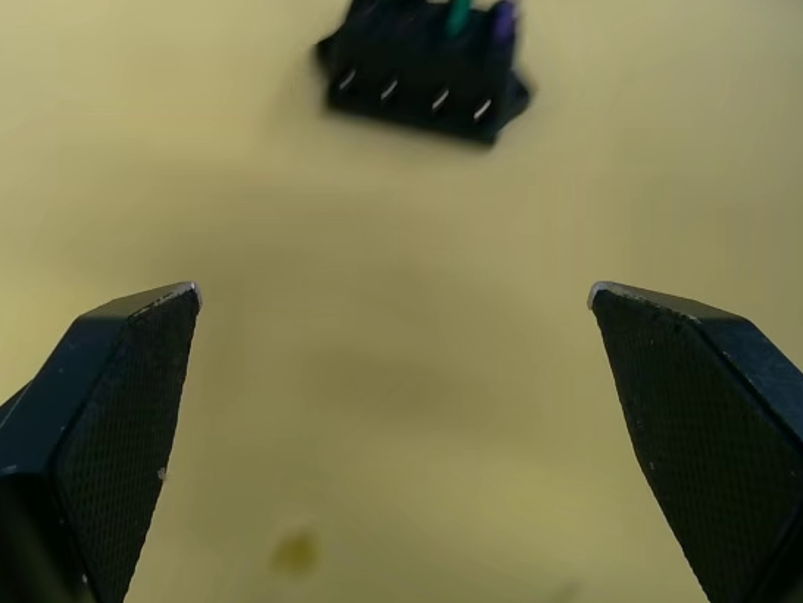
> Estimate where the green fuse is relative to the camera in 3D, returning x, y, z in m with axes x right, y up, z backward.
(0.041, 0.084, -0.192)
